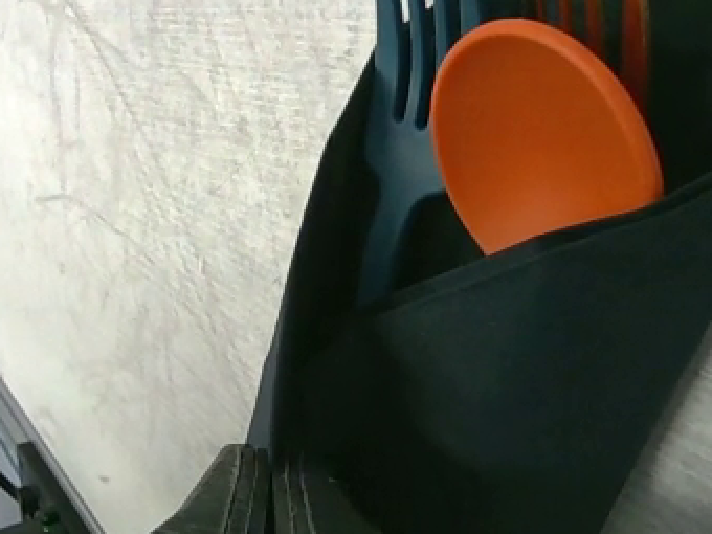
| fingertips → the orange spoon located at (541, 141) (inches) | 2.8 |
